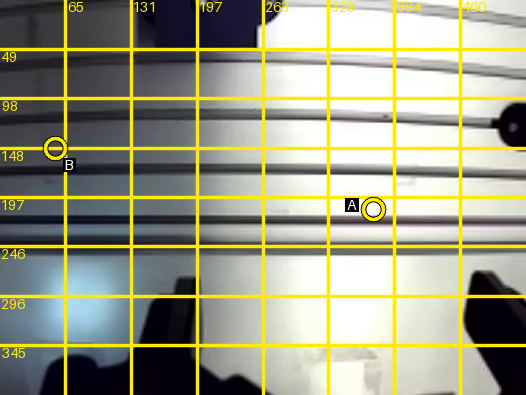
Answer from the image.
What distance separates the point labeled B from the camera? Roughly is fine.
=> 48 centimeters.
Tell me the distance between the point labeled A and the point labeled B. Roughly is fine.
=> 30 centimeters.
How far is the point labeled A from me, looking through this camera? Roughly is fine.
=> 52 centimeters.
